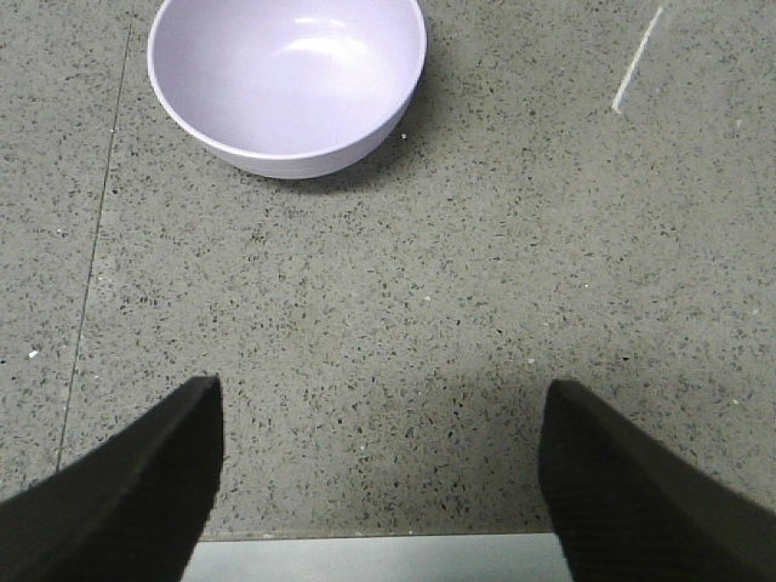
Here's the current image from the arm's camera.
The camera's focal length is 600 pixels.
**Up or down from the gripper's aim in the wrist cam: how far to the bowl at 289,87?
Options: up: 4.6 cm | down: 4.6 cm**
up: 4.6 cm

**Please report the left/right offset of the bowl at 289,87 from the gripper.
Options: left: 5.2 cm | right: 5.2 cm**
left: 5.2 cm

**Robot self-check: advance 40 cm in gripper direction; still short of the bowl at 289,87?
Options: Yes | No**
No

